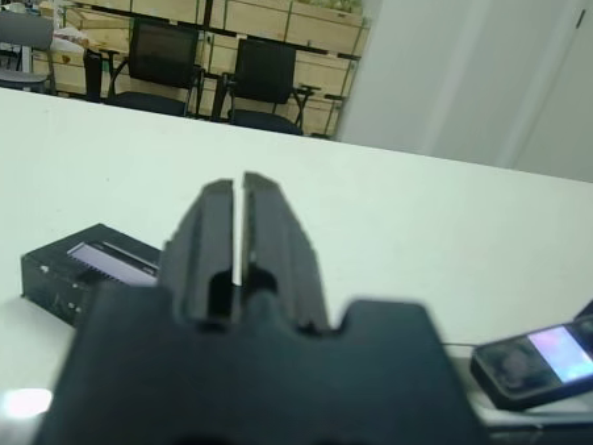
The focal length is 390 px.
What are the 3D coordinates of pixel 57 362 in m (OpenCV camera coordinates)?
(-0.107, 0.064, 0.161)

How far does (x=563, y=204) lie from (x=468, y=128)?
2.55m

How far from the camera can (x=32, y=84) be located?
6.392 ft

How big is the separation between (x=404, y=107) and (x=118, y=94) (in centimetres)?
190.3

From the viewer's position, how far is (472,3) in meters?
2.61

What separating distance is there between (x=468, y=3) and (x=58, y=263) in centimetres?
304.5

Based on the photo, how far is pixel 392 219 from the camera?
1.381ft

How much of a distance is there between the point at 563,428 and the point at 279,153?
43.3 centimetres

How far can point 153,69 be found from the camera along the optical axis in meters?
2.31

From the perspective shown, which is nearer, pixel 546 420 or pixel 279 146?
pixel 546 420

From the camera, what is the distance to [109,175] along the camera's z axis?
35.0 centimetres

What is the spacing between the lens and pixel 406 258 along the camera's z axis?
13.67 inches

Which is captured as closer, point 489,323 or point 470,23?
point 489,323

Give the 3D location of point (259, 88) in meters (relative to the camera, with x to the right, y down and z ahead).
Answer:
(-0.239, -0.868, 2.507)

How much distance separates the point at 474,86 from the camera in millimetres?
2830

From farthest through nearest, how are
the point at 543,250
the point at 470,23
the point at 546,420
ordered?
the point at 470,23 → the point at 543,250 → the point at 546,420

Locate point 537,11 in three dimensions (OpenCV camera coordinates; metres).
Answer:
(1.515, -1.343, 2.679)

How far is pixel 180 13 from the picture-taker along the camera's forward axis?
8.191 ft

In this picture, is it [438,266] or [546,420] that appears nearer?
[546,420]

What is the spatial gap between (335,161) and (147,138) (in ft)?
0.86

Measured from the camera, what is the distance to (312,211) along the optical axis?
0.39m

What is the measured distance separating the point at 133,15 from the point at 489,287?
9.221 feet

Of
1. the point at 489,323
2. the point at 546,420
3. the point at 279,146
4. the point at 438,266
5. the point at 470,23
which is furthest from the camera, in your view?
the point at 470,23
